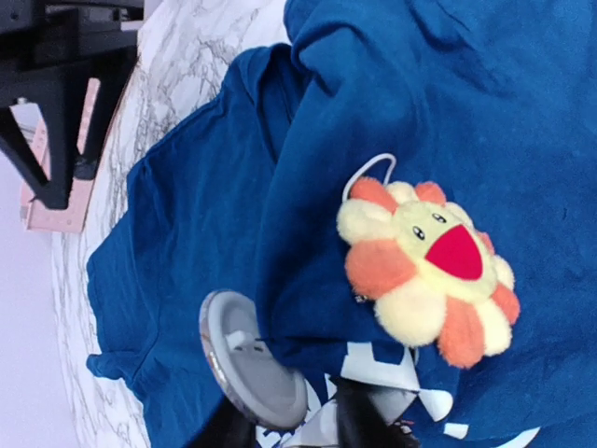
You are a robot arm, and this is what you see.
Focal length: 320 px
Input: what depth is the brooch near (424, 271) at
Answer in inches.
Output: 3.1 in.
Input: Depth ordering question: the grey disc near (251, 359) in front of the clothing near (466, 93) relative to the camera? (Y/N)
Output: Y.
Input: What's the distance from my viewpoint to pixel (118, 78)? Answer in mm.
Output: 134 mm.
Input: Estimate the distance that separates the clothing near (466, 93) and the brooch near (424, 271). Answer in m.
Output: 0.090 m.
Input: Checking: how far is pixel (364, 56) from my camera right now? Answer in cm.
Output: 10.6 cm.
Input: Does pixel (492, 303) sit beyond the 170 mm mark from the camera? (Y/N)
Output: N.
